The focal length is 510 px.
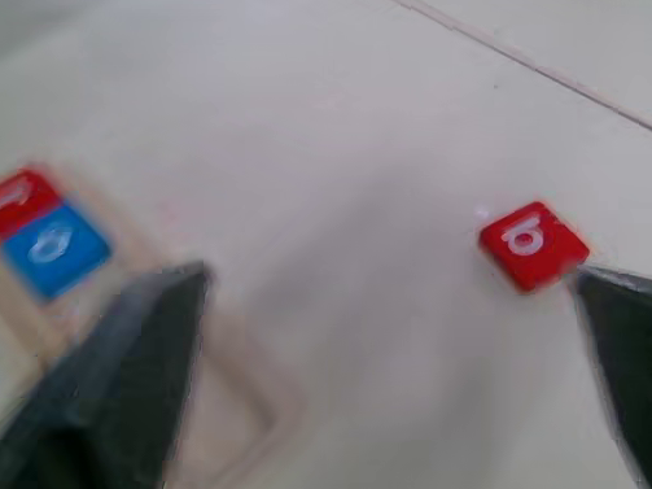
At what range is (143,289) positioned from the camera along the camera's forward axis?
78mm

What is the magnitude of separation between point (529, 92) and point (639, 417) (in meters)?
0.200

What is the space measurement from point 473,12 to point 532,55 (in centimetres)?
4.5

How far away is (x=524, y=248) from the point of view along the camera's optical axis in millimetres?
191

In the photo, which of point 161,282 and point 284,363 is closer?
point 161,282

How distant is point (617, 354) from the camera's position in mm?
84

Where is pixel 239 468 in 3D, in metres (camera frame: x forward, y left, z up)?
(0.147, 0.025, -0.065)

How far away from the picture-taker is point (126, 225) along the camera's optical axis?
0.205 meters

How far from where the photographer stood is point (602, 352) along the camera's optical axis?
3.54 inches

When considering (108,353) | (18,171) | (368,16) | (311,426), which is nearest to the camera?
(108,353)

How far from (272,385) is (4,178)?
14.9 centimetres

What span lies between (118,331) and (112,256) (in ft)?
0.463

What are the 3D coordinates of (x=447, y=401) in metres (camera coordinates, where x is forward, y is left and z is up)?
(0.158, -0.038, -0.049)

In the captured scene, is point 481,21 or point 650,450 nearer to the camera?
point 650,450

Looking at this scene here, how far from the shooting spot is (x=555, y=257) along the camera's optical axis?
18.8 centimetres

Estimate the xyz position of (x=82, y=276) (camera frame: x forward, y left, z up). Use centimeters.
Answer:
(19.2, 9.2, -1.2)

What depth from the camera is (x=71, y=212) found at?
0.205 m

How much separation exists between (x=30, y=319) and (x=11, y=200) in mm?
57

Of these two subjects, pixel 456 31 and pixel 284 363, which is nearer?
pixel 284 363

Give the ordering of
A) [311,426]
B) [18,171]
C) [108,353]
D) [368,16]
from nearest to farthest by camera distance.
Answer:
[108,353]
[311,426]
[18,171]
[368,16]

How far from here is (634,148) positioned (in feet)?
0.732

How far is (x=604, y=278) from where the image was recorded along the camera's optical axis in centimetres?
9.0

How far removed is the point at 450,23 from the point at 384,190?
0.125 m
